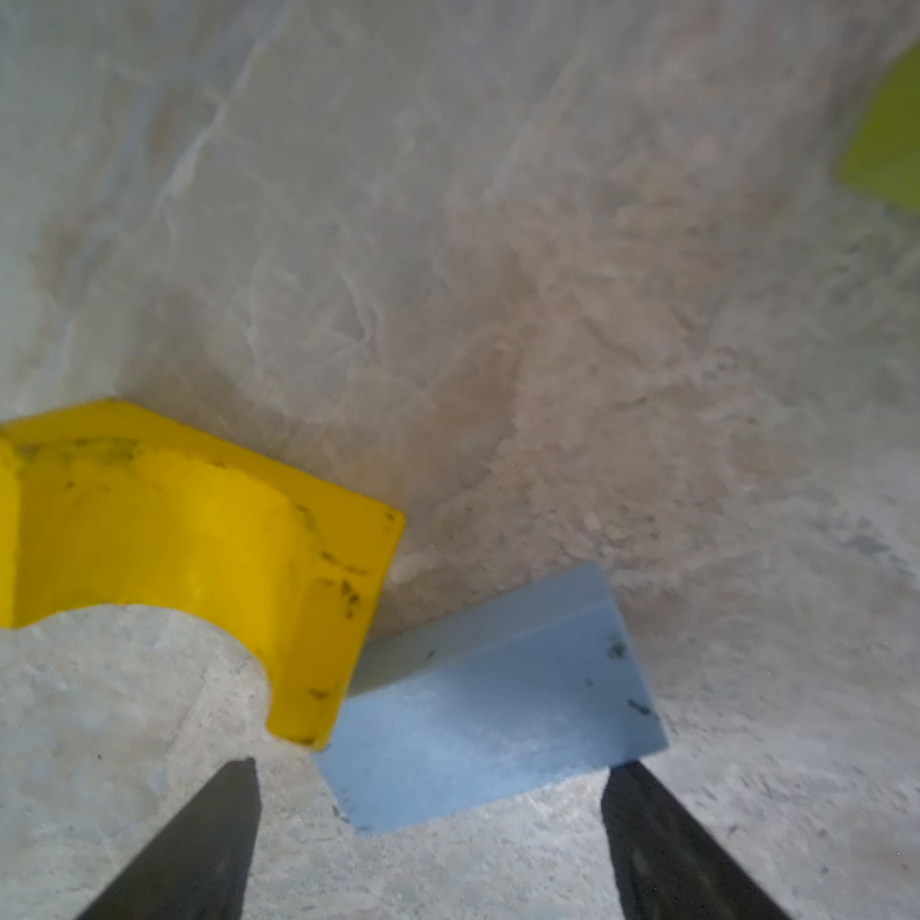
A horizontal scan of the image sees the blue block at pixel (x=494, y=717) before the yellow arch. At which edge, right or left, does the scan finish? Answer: Left.
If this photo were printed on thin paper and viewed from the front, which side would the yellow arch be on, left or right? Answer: Left.
